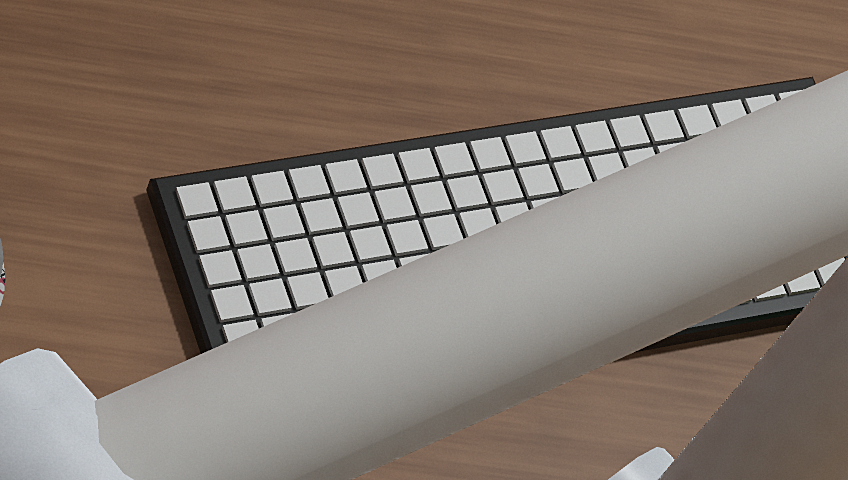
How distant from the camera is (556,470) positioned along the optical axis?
1632 millimetres

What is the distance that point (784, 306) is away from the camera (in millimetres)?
1696

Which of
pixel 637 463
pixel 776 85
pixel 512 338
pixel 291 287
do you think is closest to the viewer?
pixel 512 338

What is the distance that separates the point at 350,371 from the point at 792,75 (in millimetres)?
713

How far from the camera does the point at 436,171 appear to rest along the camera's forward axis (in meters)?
1.682

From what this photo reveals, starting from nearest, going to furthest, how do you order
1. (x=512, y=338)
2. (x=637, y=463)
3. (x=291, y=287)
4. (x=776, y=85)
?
(x=512, y=338)
(x=637, y=463)
(x=291, y=287)
(x=776, y=85)

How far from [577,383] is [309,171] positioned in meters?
0.163

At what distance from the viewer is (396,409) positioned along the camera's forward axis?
3.698 feet

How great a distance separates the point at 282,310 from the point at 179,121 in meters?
0.120

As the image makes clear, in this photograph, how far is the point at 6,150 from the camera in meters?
1.648

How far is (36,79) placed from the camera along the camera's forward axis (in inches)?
65.87

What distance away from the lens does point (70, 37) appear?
5.547ft

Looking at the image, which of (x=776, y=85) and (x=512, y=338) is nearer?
(x=512, y=338)

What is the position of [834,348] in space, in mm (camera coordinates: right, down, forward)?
(154, 41, 1302)

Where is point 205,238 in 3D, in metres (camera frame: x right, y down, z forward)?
(-0.102, -0.001, 1.630)

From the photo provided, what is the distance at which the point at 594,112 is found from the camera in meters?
1.728

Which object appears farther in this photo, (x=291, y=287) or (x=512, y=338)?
(x=291, y=287)

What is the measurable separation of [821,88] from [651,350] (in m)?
0.508

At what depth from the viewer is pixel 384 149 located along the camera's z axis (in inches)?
66.35

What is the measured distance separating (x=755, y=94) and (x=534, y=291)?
0.643 metres

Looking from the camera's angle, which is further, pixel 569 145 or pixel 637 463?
pixel 569 145

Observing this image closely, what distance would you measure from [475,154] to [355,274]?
0.097 meters

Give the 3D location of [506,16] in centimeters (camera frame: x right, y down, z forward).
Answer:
(4.2, -11.3, 176.4)
